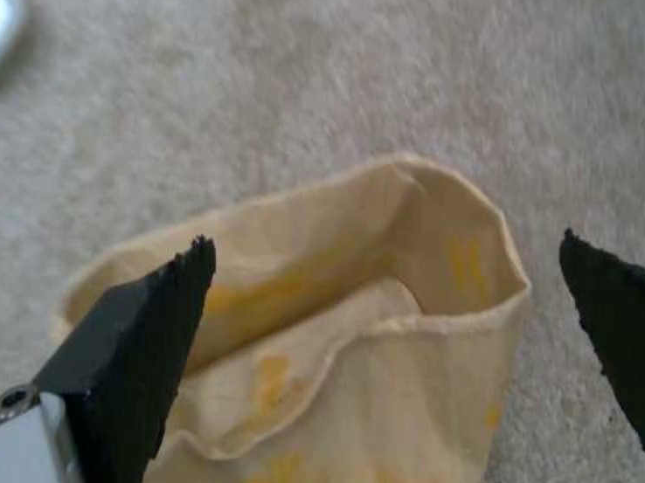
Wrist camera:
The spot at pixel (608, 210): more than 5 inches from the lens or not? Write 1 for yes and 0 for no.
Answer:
1
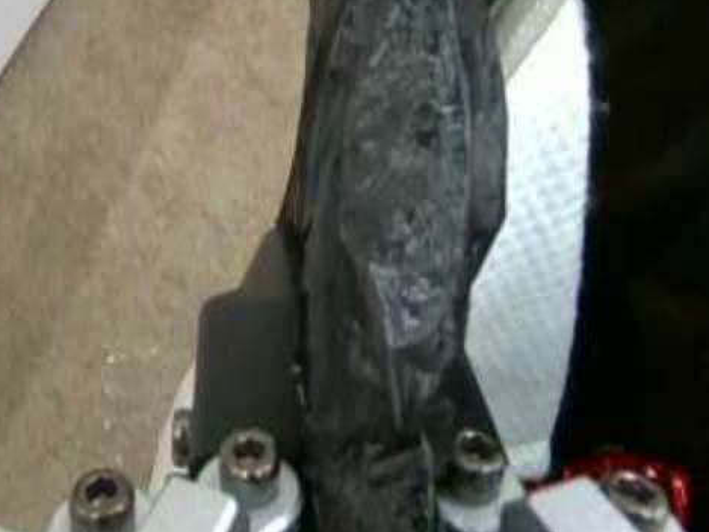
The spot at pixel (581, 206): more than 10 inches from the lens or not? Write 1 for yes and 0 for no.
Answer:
0
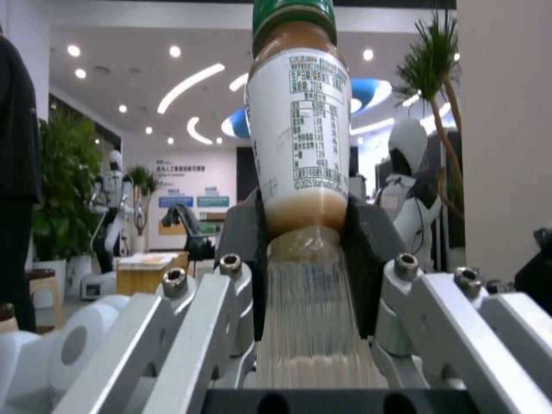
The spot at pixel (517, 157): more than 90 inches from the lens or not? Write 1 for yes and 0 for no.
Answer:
0
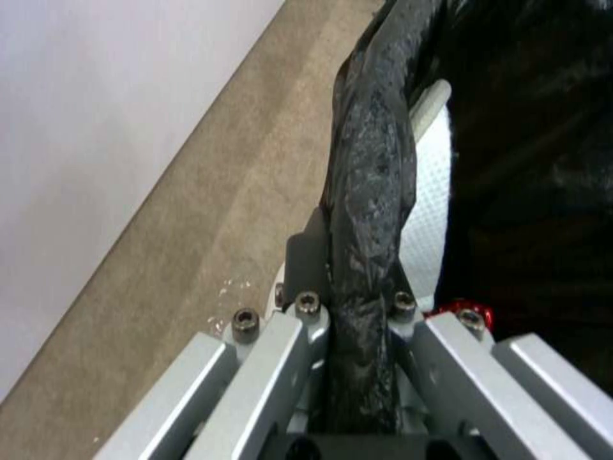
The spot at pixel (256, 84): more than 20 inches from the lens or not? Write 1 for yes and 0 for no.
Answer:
1
